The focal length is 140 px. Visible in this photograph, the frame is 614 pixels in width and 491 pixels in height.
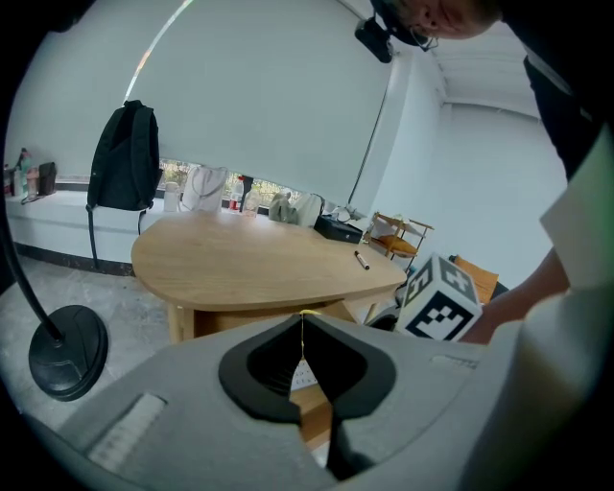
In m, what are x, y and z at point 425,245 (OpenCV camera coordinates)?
(1.576, 0.045, 1.578)

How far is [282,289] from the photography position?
0.860 ft

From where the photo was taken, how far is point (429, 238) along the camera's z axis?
154.2 centimetres

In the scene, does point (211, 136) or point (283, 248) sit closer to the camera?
point (283, 248)

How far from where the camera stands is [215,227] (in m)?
0.413

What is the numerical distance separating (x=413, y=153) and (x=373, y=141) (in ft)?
1.635

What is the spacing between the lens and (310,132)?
2.875ft

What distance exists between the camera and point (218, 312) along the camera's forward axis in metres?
0.264

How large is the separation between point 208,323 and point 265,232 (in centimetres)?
35.0

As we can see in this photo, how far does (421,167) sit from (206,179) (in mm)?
2100

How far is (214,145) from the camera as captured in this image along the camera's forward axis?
2.094 feet

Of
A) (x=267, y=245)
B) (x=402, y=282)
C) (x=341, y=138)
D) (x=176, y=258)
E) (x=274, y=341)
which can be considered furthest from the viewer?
(x=341, y=138)

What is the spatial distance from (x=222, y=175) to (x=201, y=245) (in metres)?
0.433

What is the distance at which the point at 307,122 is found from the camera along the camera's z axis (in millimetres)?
829

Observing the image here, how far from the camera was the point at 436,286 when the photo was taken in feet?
0.332

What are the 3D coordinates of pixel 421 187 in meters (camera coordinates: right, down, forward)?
(1.509, -0.715, 1.512)

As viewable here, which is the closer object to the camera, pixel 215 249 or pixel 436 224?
pixel 215 249

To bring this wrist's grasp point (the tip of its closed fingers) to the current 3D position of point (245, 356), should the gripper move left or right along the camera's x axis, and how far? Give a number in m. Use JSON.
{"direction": "left", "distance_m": 0.035}

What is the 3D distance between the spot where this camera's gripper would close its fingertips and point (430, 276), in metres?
0.123

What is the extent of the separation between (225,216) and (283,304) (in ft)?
1.559

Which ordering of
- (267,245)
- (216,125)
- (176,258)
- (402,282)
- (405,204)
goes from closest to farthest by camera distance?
(176,258) < (267,245) < (402,282) < (216,125) < (405,204)

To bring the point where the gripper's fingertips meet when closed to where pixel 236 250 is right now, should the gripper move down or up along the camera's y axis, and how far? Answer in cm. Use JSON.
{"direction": "up", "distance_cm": 3.3}

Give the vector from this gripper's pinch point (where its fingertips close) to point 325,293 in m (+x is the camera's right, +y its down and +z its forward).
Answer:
(0.035, 0.054, 0.182)

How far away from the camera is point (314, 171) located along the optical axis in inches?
40.39

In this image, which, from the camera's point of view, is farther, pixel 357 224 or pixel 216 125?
pixel 357 224

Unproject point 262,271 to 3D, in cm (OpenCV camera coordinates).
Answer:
(-8.9, 6.1, 29.2)

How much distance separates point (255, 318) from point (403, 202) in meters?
1.743
